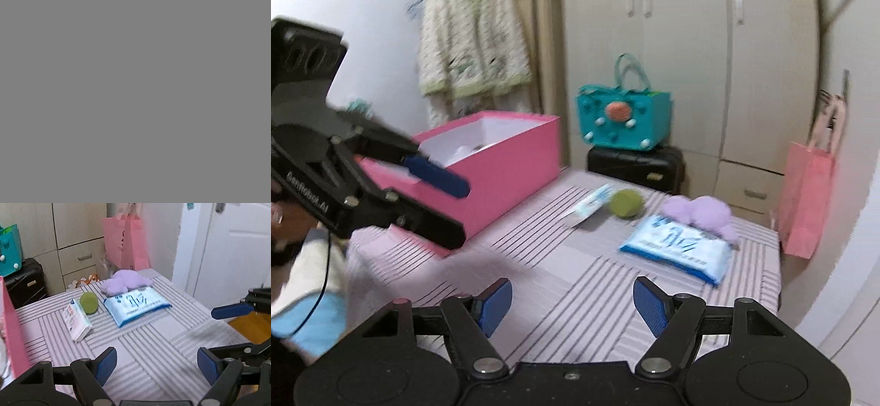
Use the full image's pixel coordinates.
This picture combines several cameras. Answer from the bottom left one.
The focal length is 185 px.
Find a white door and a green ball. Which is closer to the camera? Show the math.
White door: at (239, 229), depth ≈ 77.5 cm
Green ball: at (89, 303), depth ≈ 35.1 cm
Compare the depths: 35.1 < 77.5
Answer: green ball
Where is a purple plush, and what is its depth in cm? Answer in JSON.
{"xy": [125, 281], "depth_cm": 41.6}
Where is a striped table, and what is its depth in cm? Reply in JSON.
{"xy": [168, 328], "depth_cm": 35.7}
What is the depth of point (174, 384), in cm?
26.3
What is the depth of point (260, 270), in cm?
114.2
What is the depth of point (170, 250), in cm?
70.6
